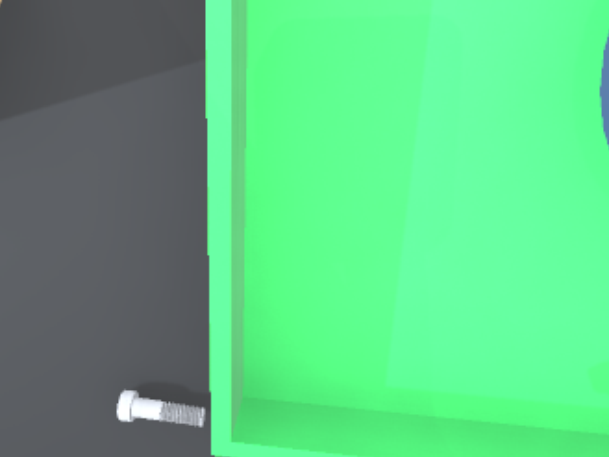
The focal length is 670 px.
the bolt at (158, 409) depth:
0.19 meters.
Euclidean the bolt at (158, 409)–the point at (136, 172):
0.07 meters.
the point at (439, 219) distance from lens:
0.17 meters.
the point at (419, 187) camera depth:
0.17 meters.
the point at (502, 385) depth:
0.18 meters.
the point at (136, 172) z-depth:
0.17 meters.
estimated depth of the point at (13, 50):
0.17 meters.
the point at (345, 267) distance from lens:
0.18 meters.
